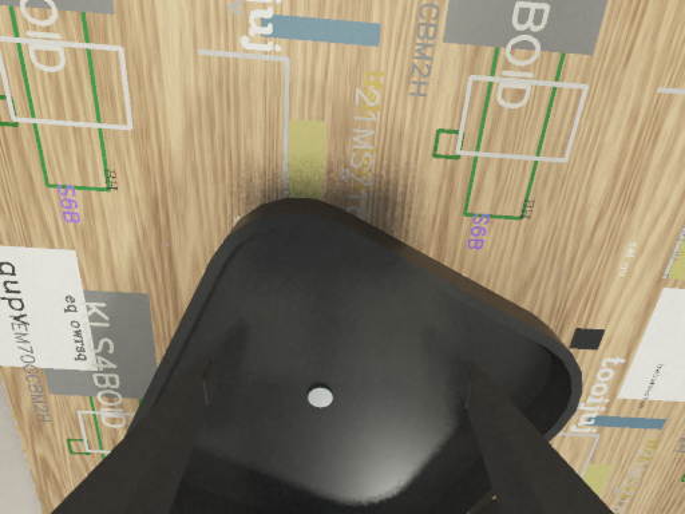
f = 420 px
What's the range from the camera to the spot at x=125, y=355, in inches?
13.0 inches
does the tray at x=371, y=366 sit further than 30 inches away from the lens
no
Which object lies further away from the lens, the spot at x=274, y=137 or the coin at x=320, y=396?
the coin at x=320, y=396
Let me know the depth of the spot at x=478, y=163. (Unit: inches)
10.8 inches
From the camera, how far is the spot at x=87, y=423, in inches?
14.1 inches
What is the distance between the camera and the spot at x=62, y=259, in inches?
11.7 inches
Give me the range from the camera to the spot at x=398, y=323. (Unit: inches)
12.5 inches
